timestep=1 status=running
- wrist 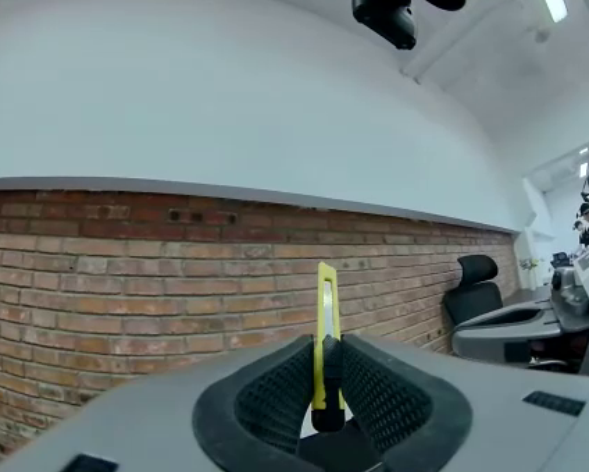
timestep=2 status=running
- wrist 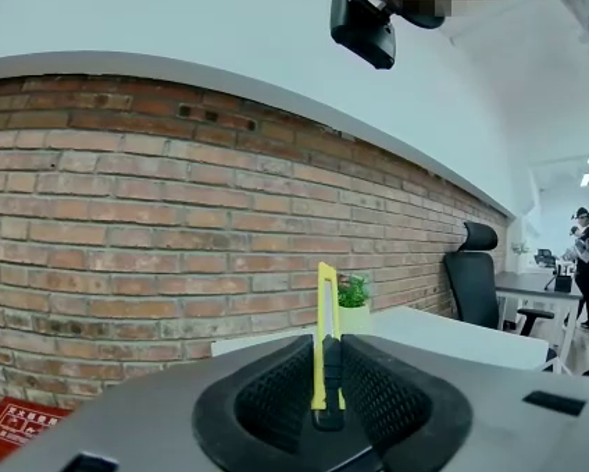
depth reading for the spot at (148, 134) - 49.4 cm
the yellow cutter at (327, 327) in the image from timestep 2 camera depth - 11.9 cm
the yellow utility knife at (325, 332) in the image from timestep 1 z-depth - 11.7 cm
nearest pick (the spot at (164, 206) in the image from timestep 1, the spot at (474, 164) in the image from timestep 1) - the spot at (164, 206) in the image from timestep 1
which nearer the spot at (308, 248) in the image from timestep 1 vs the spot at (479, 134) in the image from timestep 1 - the spot at (308, 248) in the image from timestep 1
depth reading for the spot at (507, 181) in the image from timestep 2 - 148.0 cm
